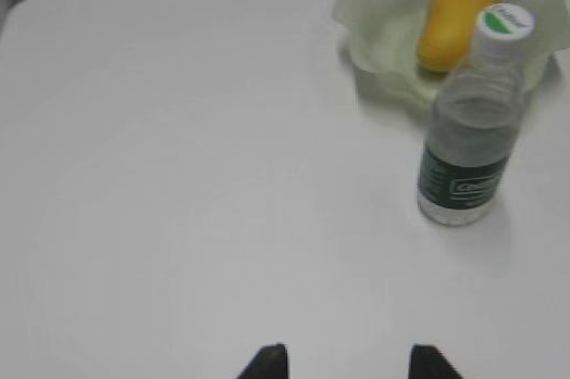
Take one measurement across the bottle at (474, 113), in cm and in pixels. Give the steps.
Actual size ≈ 5.4 cm
Endpoints: (433, 105), (519, 122)
Apparent size = √((519 - 433)² + (122 - 105)²) = 88 px
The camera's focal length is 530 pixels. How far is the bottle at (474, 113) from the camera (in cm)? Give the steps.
Depth = focal length × actual size / apparent size = 530 × 5.4 / 88 = 32.5 cm
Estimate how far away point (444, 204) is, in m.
0.40
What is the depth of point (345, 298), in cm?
39.5
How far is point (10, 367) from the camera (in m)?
0.38
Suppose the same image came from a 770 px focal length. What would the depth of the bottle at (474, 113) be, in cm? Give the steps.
Depth = focal length × actual size / apparent size = 770 × 5.4 / 88 = 47.2 cm
